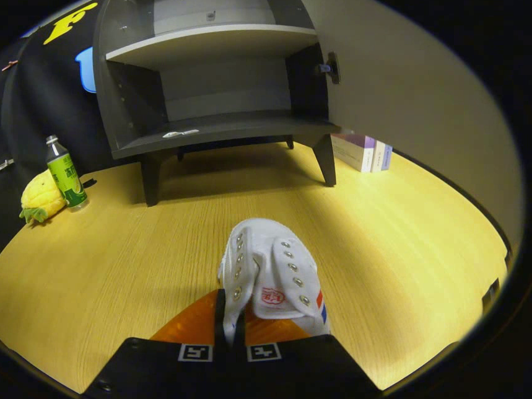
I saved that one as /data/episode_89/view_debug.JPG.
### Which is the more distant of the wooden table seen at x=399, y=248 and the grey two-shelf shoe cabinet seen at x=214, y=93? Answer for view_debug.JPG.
the grey two-shelf shoe cabinet

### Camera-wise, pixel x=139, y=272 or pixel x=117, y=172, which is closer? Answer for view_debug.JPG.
pixel x=139, y=272

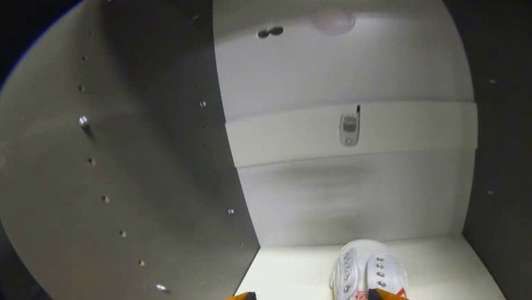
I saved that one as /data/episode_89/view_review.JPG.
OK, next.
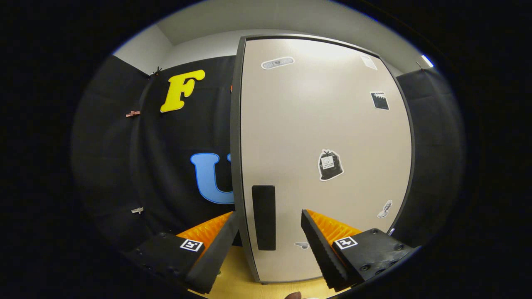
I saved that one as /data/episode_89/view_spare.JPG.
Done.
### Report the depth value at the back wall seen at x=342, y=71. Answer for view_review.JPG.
25.5 centimeters

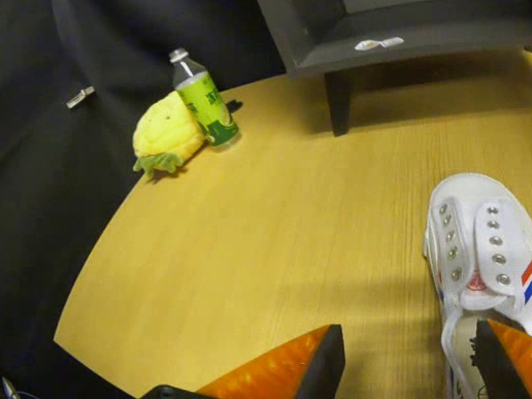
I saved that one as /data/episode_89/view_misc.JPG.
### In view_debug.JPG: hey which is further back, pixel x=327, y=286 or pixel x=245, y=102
pixel x=245, y=102

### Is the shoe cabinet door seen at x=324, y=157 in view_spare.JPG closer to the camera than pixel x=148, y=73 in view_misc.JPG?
yes

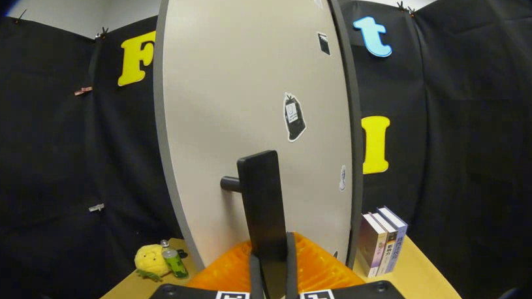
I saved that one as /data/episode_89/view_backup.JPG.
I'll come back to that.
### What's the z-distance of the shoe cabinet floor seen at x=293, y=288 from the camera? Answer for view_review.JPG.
23.1 centimeters

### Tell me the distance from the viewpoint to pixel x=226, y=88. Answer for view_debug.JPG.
44.2 centimeters

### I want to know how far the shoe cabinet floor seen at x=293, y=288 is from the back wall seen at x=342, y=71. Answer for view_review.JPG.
31.2 centimeters

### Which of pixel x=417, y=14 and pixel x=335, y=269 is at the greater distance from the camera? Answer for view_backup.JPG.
pixel x=417, y=14

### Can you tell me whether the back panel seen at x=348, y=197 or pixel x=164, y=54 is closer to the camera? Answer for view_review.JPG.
pixel x=164, y=54

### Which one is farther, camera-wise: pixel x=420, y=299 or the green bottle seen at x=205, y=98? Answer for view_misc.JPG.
the green bottle seen at x=205, y=98

